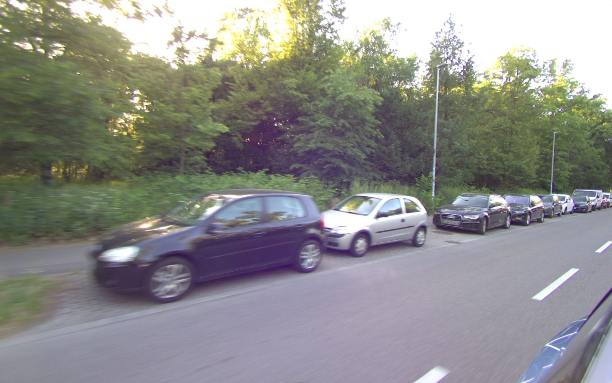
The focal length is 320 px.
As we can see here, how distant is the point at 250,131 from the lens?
2223 cm

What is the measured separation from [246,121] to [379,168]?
7.89 metres

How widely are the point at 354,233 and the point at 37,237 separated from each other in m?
7.17

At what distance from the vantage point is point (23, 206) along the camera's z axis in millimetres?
7055

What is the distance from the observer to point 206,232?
463 centimetres

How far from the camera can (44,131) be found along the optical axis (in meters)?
7.30

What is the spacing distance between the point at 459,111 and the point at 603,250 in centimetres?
1967

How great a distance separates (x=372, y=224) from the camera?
756 cm

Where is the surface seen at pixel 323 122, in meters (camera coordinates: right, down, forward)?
(1.03, -3.02, 15.13)

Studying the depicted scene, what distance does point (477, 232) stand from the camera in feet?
39.3

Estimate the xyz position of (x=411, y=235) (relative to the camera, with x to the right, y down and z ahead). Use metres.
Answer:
(2.99, 1.26, 8.64)

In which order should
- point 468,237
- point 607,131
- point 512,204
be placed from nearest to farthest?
point 468,237 → point 512,204 → point 607,131

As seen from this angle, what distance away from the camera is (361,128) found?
710 inches

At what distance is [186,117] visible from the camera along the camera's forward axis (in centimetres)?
1216

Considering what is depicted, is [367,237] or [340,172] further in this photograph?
[340,172]

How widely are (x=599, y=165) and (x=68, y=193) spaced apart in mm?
67083

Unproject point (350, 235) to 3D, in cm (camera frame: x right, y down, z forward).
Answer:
(112, 106, 727)

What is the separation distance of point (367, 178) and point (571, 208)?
18.7m

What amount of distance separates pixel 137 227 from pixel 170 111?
6963 millimetres

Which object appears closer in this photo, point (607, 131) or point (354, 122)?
point (354, 122)

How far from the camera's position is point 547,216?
65.8 feet

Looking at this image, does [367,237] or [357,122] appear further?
[357,122]

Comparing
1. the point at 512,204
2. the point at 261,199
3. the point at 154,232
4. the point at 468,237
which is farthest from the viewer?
the point at 512,204
